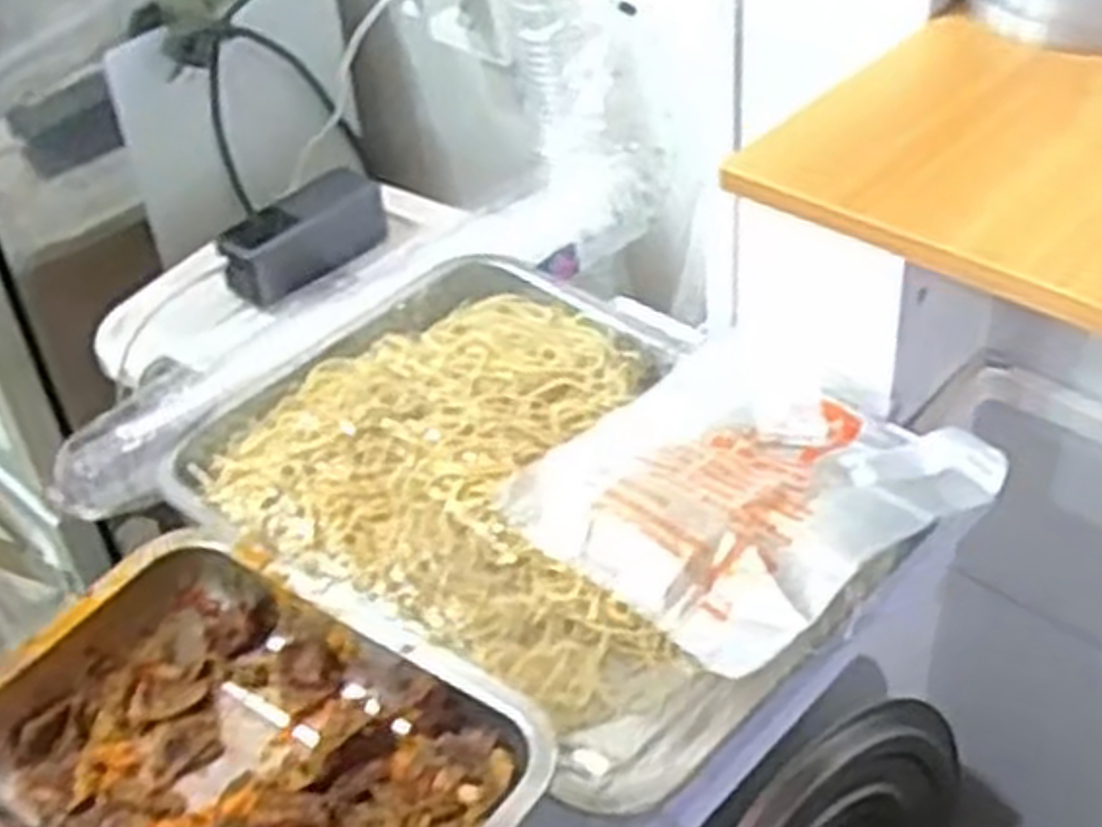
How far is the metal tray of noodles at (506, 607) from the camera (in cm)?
78.9
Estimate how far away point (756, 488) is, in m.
0.74
